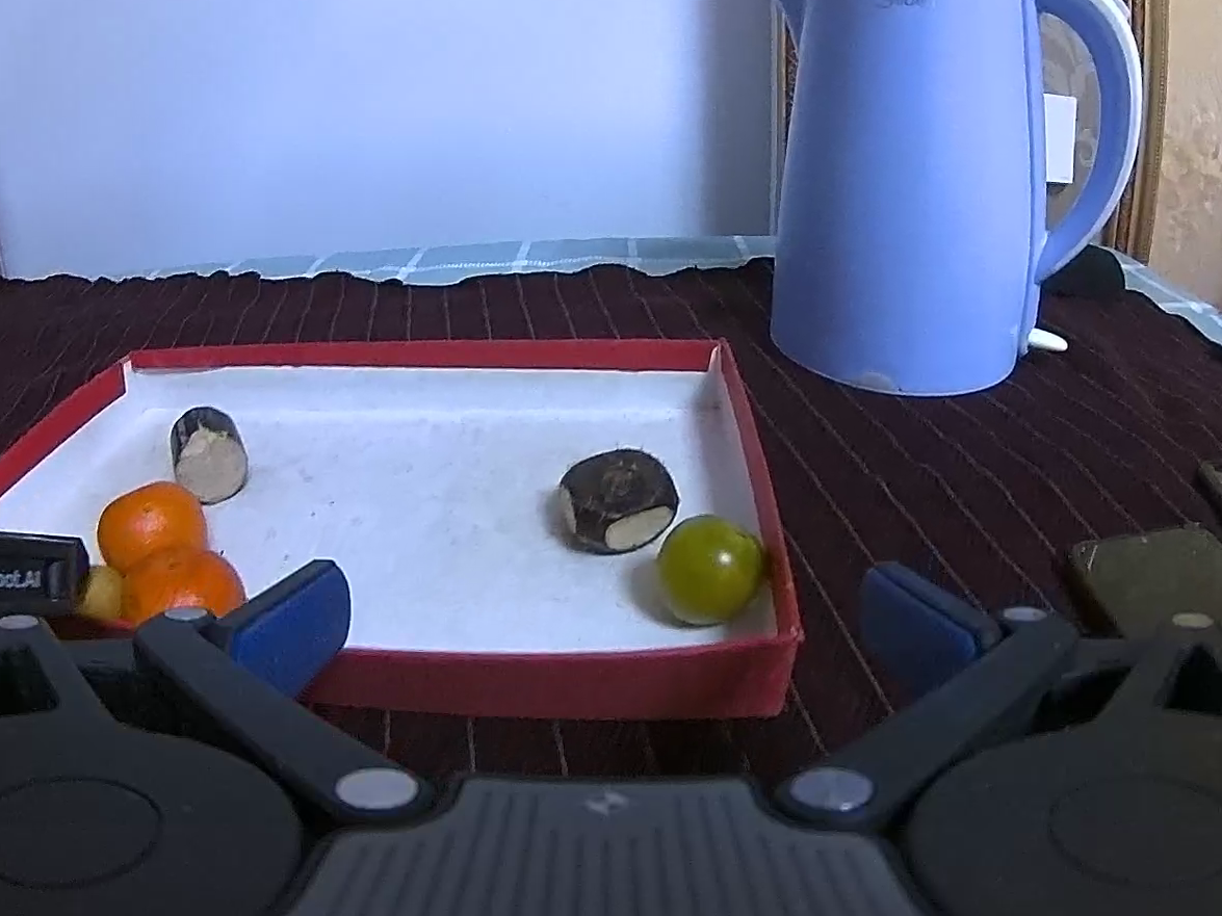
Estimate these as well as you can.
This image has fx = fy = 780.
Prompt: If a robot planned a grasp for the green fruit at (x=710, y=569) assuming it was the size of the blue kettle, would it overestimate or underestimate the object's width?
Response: overestimate

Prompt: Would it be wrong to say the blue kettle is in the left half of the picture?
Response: yes

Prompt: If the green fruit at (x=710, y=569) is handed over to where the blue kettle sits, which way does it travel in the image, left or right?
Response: right

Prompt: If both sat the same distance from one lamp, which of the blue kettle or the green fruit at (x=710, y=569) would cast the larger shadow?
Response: the blue kettle

